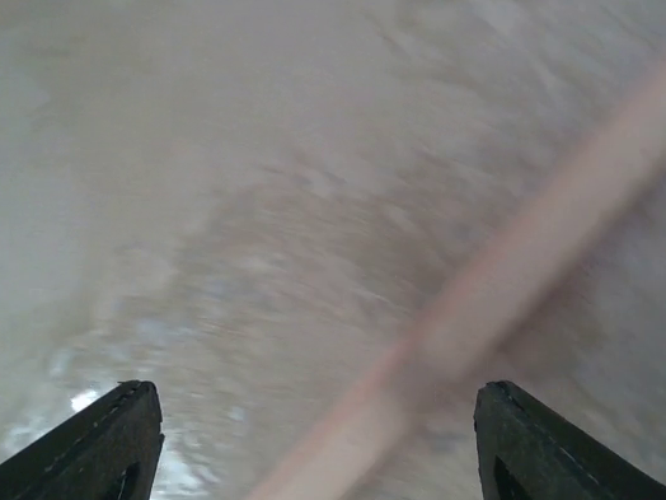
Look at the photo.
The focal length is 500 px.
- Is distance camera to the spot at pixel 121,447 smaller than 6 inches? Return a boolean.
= True
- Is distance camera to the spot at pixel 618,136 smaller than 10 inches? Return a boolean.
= True
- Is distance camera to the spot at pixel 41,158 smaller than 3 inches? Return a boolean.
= False
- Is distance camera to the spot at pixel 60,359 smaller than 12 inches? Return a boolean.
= True
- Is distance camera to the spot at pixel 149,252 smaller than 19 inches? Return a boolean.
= True
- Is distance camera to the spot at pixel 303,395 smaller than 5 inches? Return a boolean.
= False
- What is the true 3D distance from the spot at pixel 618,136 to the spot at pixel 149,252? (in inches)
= 6.6
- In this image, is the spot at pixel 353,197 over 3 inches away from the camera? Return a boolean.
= True
